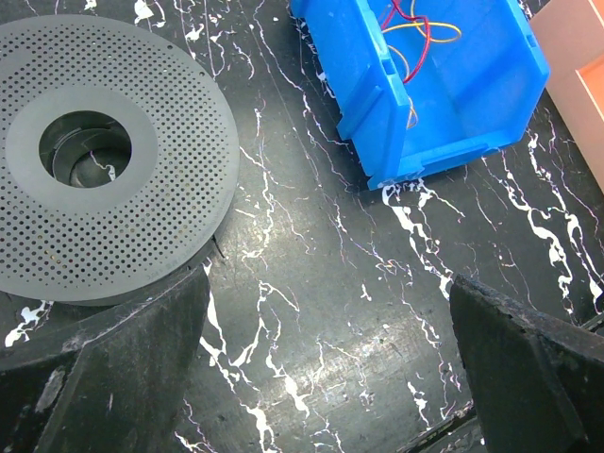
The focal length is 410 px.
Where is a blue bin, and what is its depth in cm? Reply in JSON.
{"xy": [474, 90], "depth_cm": 40.4}
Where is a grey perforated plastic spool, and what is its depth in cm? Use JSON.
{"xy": [55, 241], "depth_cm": 24.7}
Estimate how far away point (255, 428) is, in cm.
31.7
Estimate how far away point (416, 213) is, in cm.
40.0
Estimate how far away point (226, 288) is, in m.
0.334
